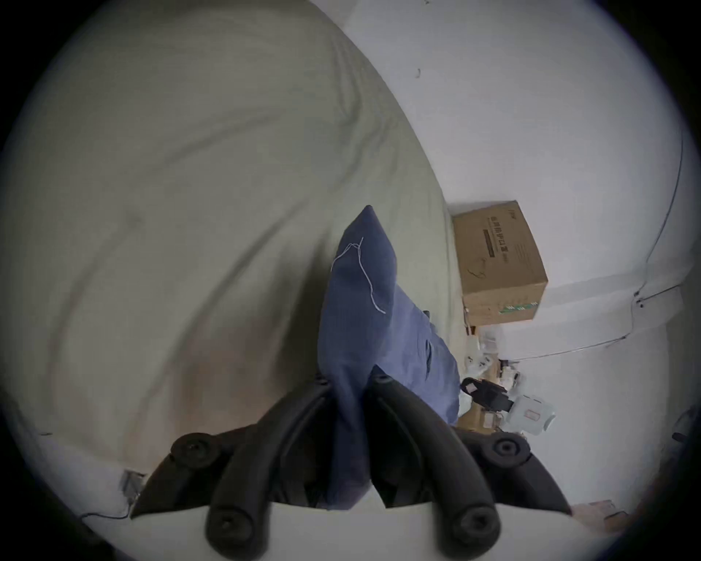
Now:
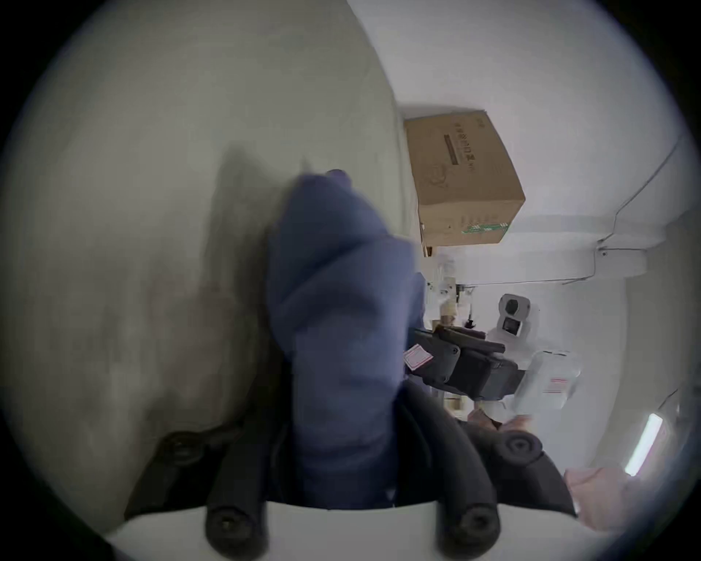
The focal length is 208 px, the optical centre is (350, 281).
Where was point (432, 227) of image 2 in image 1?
[475, 310]
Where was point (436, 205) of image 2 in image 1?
[478, 293]
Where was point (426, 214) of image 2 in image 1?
[469, 300]
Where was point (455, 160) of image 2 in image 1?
[492, 253]
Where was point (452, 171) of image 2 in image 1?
[490, 263]
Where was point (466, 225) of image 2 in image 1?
[502, 307]
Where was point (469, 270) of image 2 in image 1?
[510, 346]
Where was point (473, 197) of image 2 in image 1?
[505, 284]
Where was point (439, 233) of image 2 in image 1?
[480, 315]
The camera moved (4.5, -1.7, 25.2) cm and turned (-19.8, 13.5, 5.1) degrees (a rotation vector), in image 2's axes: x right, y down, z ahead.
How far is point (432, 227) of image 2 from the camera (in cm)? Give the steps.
In image 1: (475, 310)
Lens distortion: too large to triangulate
Depth ~ 97.3 cm
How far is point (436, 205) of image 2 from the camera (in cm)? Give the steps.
In image 1: (478, 293)
Lens distortion: too large to triangulate
Depth ~ 78.3 cm
